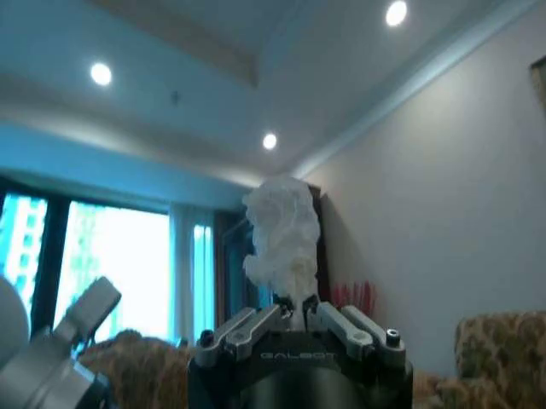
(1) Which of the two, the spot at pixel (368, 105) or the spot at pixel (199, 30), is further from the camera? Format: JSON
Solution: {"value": "spot at pixel (368, 105)"}
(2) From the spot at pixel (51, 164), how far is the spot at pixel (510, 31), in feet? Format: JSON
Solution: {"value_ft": 13.0}
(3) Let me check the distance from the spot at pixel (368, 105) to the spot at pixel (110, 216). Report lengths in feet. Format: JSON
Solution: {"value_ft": 11.3}
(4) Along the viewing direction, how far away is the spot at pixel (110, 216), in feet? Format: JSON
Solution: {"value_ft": 12.4}
